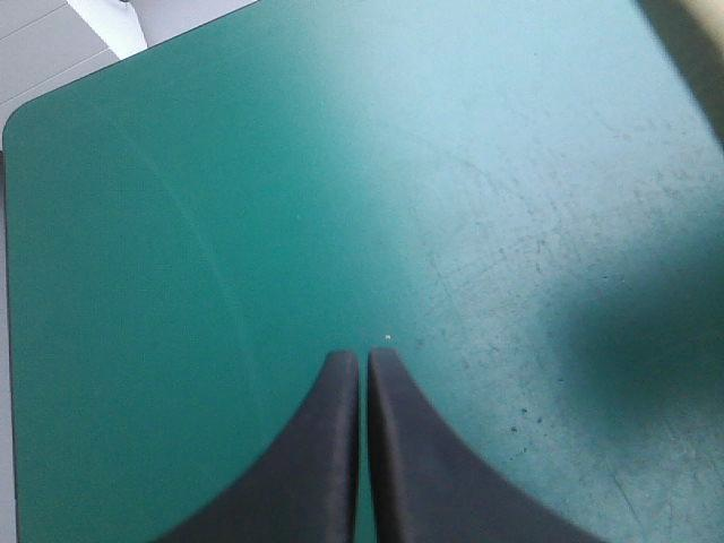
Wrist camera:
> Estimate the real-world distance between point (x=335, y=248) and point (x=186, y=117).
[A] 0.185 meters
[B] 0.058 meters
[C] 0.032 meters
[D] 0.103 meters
[A]
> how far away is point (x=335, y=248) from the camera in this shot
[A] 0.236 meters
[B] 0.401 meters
[B]
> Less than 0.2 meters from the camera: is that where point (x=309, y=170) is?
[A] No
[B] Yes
[A]
